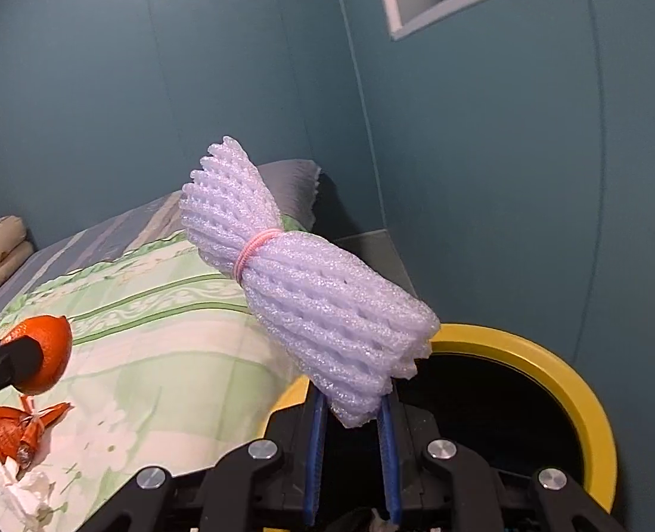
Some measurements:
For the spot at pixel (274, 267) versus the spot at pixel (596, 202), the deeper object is the spot at pixel (596, 202).
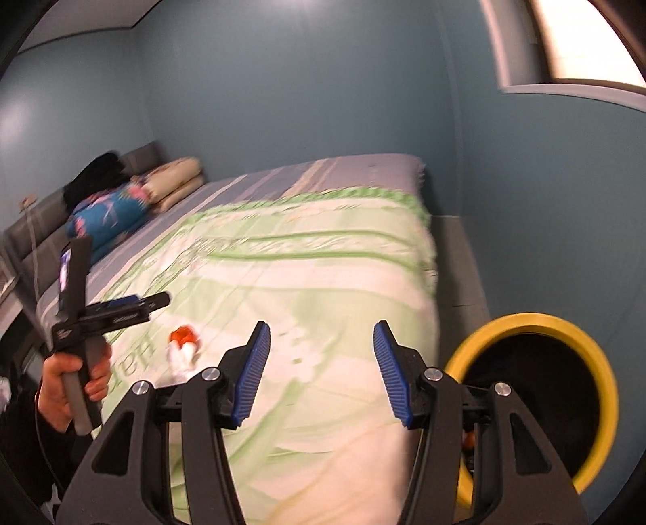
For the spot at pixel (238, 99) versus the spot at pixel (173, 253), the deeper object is the spot at pixel (238, 99).
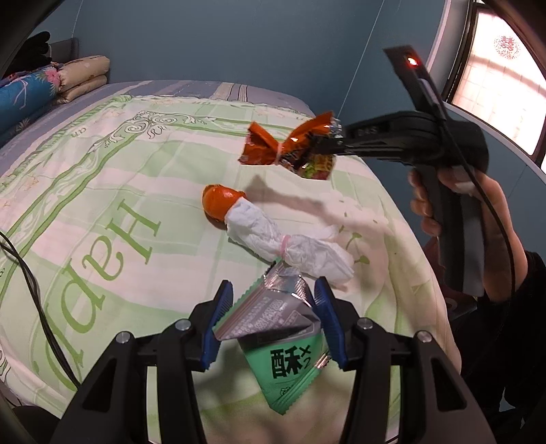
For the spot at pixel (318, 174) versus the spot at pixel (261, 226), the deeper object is the spot at pixel (318, 174).
